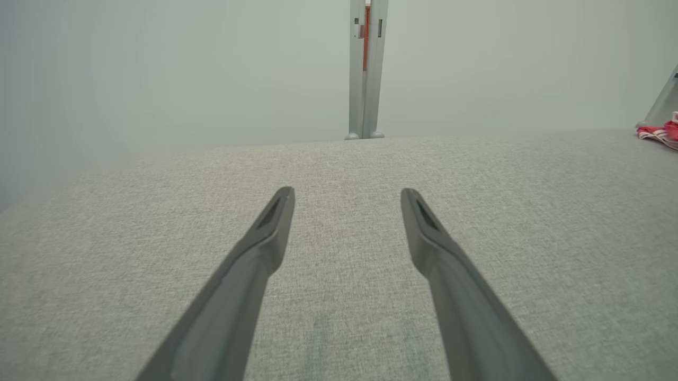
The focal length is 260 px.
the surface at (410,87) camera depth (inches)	24.9
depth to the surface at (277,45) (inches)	21.2
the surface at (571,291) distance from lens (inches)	6.2
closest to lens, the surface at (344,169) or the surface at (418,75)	surface at (344,169)
